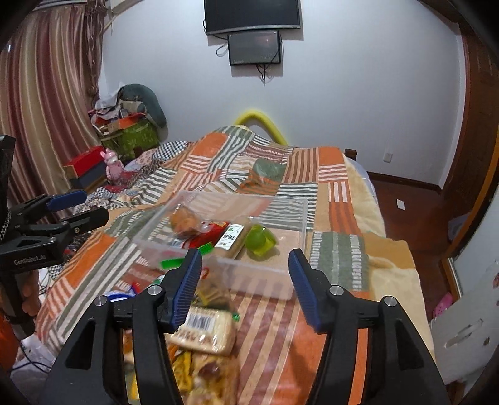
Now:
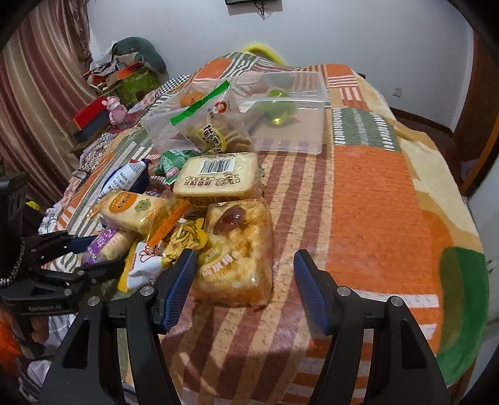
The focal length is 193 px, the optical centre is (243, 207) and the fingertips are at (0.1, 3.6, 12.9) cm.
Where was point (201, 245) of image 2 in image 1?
[188, 388]
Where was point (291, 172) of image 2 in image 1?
[261, 319]
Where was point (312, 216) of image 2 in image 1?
[270, 364]
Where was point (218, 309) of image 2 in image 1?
out of view
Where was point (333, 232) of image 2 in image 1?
[282, 377]
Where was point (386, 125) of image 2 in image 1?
[361, 259]
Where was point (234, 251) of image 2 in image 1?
[211, 392]
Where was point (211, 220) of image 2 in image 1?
[196, 364]
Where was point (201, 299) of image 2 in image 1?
out of view
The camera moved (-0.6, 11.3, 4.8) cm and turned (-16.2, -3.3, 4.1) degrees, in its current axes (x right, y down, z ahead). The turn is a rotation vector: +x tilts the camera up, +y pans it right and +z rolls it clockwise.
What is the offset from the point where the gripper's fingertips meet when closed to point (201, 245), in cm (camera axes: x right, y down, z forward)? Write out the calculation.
Same point in image 1: (188, 388)
Lens distortion: too large to triangulate
Depth: about 12.1 cm
Right of the camera = (x - centre x) * depth / focal length = (201 - 243) * 12.1 / 193 = -2.6 cm
Down from the camera = (y - centre y) * depth / focal length = (245 - 207) * 12.1 / 193 = 2.4 cm
From the fingertips = (right, down, depth) - fingertips = (-2.6, 2.4, 12.1) - (0.1, 3.6, 12.9) = (-2.7, -1.2, -0.8) cm
Would the fingertips close on that exact spot? maybe
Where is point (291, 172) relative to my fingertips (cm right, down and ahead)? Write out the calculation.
Same point in image 1: (261, 319)
Lens distortion: too large to triangulate
Depth: about 19.6 cm
Right of the camera = (x - centre x) * depth / focal length = (291 - 243) * 19.6 / 193 = 4.9 cm
Down from the camera = (y - centre y) * depth / focal length = (172 - 207) * 19.6 / 193 = -3.6 cm
From the fingertips = (right, down, depth) - fingertips = (4.9, -3.6, 19.6) - (0.1, 3.6, 12.9) = (4.8, -7.2, 6.7) cm
Would the fingertips close on that exact spot? no
